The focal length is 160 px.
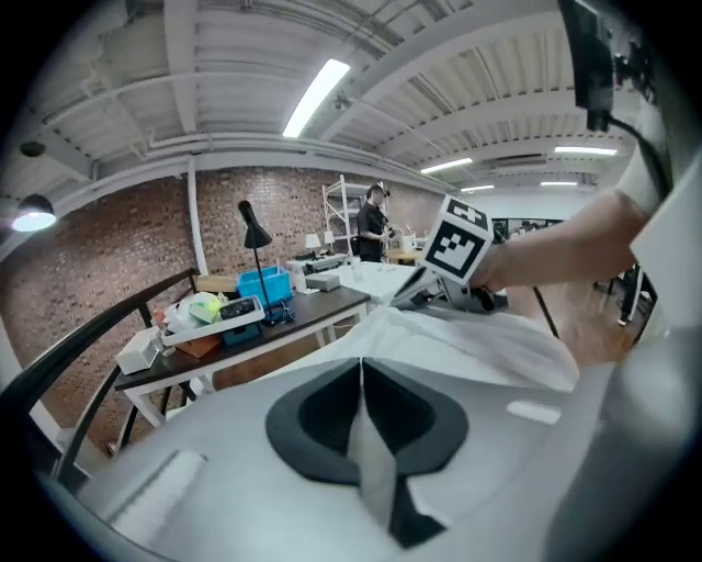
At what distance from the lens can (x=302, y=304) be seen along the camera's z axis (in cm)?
82.8

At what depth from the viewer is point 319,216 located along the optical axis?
9.650 ft

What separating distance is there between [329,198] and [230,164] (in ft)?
5.86

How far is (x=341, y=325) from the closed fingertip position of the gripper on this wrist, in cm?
202.5

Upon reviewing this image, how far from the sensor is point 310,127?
210.4 cm

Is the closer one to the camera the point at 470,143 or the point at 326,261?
the point at 326,261

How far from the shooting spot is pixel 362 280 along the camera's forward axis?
108.2cm

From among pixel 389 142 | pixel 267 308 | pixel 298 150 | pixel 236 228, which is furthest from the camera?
pixel 389 142

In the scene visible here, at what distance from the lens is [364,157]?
9.580 ft

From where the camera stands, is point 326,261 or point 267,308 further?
point 326,261

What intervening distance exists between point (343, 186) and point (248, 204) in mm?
2243

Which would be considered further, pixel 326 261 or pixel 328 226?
pixel 328 226

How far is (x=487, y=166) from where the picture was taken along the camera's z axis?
11.793 feet

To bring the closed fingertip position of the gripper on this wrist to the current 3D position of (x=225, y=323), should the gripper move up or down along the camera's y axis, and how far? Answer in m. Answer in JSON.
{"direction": "down", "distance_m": 0.097}

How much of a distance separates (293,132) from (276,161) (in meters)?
0.98

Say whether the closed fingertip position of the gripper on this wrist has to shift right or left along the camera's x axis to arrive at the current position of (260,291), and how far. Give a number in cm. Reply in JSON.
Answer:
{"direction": "left", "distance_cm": 52.6}

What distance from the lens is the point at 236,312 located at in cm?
53.1

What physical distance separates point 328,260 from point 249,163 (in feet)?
6.61

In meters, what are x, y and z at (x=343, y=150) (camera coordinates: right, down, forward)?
(-0.202, -2.287, 2.538)

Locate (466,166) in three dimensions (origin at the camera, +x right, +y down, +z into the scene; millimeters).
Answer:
(3381, -3419, 3910)

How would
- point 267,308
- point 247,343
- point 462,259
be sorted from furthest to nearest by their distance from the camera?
1. point 267,308
2. point 247,343
3. point 462,259

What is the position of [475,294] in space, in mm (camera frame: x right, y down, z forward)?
(163, 22, 197)

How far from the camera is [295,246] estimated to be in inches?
108.08

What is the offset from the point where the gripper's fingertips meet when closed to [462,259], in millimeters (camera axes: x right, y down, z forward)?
(109, -74, 54)

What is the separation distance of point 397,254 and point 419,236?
3405 millimetres

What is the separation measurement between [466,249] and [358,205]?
360.1 cm

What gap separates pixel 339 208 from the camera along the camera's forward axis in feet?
10.26
